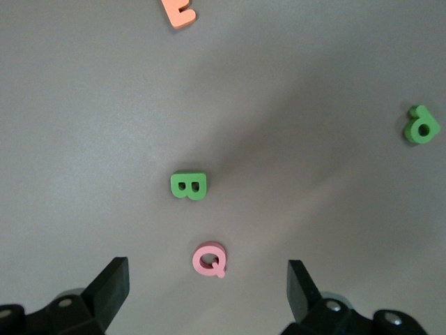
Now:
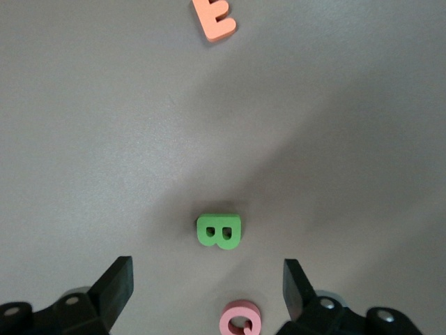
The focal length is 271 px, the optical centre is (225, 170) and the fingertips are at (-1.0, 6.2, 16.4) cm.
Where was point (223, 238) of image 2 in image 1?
[192, 191]
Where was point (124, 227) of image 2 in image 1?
[110, 187]
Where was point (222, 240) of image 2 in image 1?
[192, 192]
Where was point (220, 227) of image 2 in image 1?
[189, 182]
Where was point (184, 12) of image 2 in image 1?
[152, 3]
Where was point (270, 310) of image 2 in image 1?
[233, 248]
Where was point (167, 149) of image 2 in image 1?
[143, 119]
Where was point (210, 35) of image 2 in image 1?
[174, 24]
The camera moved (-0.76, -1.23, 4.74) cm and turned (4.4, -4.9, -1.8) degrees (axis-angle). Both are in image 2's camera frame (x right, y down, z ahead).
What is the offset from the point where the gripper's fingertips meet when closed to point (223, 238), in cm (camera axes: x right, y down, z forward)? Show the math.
In image 1: (192, 191)
Lens distortion: small
Corrected for the turn = (192, 191) rotated by (-4.4, 4.9, 1.8) degrees = (214, 211)
Disparity in y = 211 - 238 = -27 px
Pixels from centre = 211 - 170 = 41 px
Depth = (focal length * move down - pixels from centre * move ahead) / disparity = (271 * (-1.23) - 41 * 4.74) / (-27) = (-333.33 - 194.34) / (-27) = -527.67 / (-27) = 19.5 cm
Right of the camera = (x - centre x) * depth / focal length = (223 - 225) * 19.5 / 271 = -0.1 cm
Down from the camera = (y - centre y) * depth / focal length = (238 - 170) * 19.5 / 271 = 4.9 cm
Offset = (right, down, depth) - fingertips = (-0.1, 4.9, 19.5) - (-1.0, 6.2, 16.4) = (0.9, -1.3, 3.1) cm
Between the fingers? no
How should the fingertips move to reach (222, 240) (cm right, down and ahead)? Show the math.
In image 1: (192, 192)
Lens distortion: small
Corrected for the turn = (192, 192) rotated by (-4.4, 4.9, 1.8) degrees = (214, 212)
Disparity in y = 212 - 240 = -28 px
Pixels from centre = 212 - 170 = 42 px
Depth = (focal length * move down - pixels from centre * move ahead) / disparity = (271 * (-1.23) - 42 * 4.74) / (-28) = (-333.33 - 199.08) / (-28) = -532.41 / (-28) = 19.0 cm
Right of the camera = (x - centre x) * depth / focal length = (222 - 225) * 19.0 / 271 = -0.2 cm
Down from the camera = (y - centre y) * depth / focal length = (240 - 170) * 19.0 / 271 = 4.9 cm
Offset = (right, down, depth) - fingertips = (-0.2, 4.9, 19.0) - (-1.0, 6.2, 16.4) = (0.8, -1.3, 2.6) cm
Between the fingers? no
